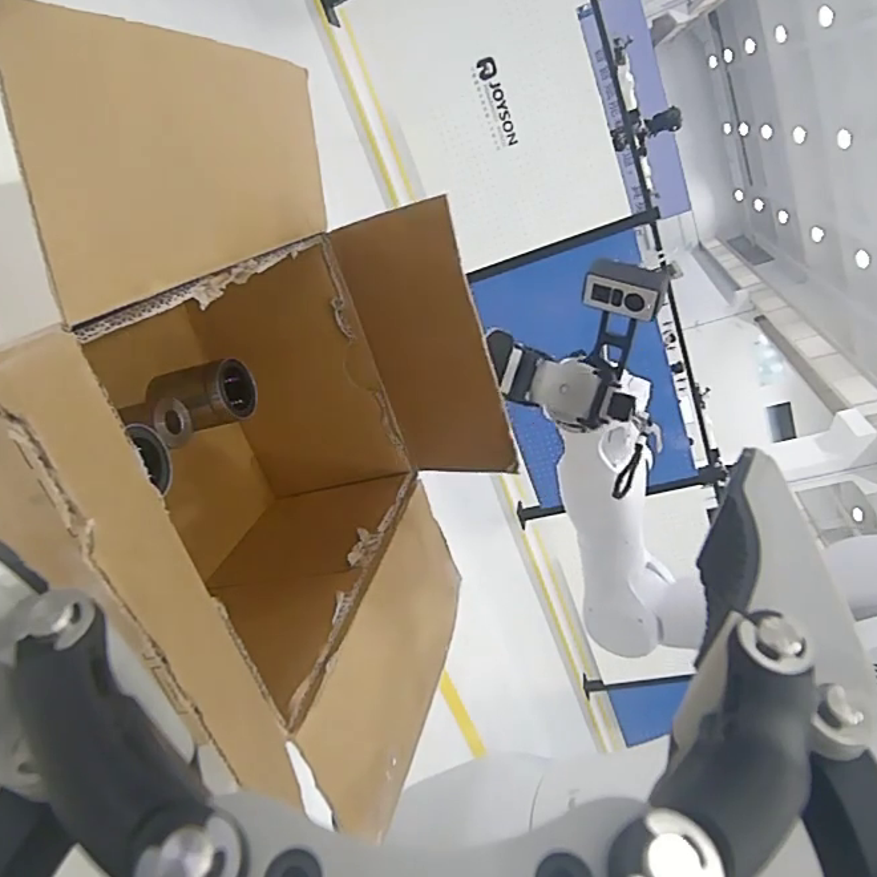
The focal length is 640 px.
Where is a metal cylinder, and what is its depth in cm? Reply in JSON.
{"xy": [207, 395], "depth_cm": 47.7}
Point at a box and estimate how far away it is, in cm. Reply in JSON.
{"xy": [285, 595], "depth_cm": 45.7}
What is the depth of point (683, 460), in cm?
354.1
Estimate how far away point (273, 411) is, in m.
0.590
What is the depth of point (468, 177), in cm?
301.4
